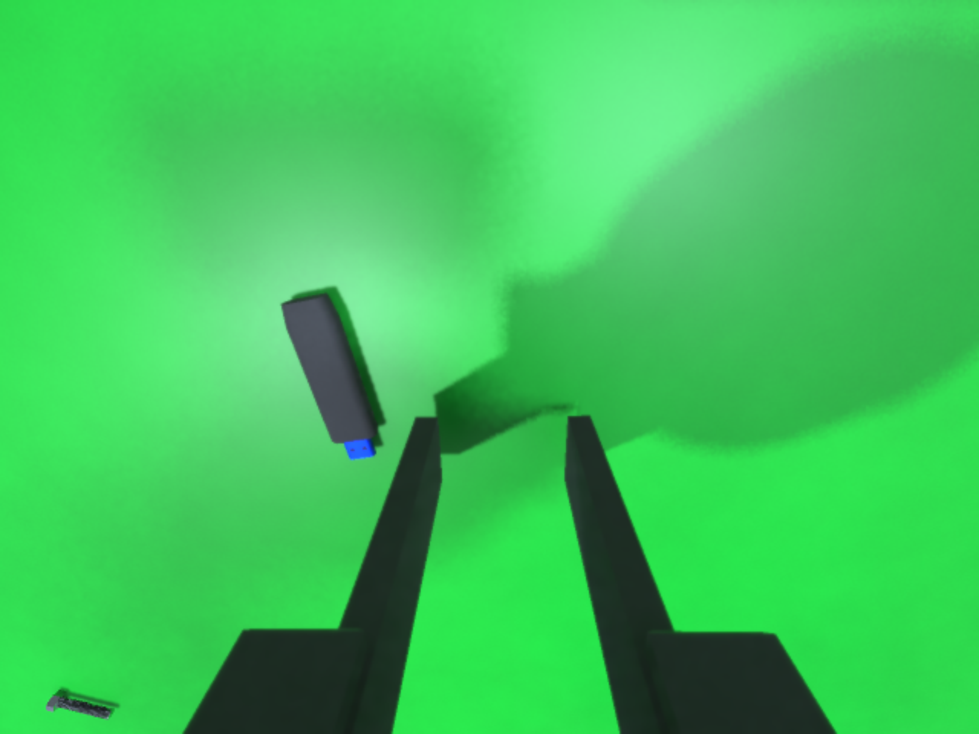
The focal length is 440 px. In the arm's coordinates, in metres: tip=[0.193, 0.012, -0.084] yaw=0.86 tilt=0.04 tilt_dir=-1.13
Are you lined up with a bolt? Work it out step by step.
Bolt: at (78, 705)
Where the gripper would land: (503, 431)
Error right in the picture ≈ -0.182 m
Error up in the picture ≈ -0.135 m
Picture right, in the arm's axes = (cos(yaw), sin(yaw)) = (cos(0.86), sin(0.86)) = (0.652, 0.758)
Picture up, in the arm's axes = (-sin(yaw), cos(yaw)) = (-0.758, 0.652)
Move = error right × picture right + error up × picture up = -0.182 × (0.652, 0.758) + (-0.135) × (-0.758, 0.652) = (-0.016, -0.226) m
Goal = tip + move = (0.193, 0.012) + (-0.016, -0.226) = (0.177, -0.214) m
Length of the move = √((-0.016)² + (-0.226)²) = 0.227 m
Lined up (within 0.02 m)? 0.227 ≥ 0.02, so no
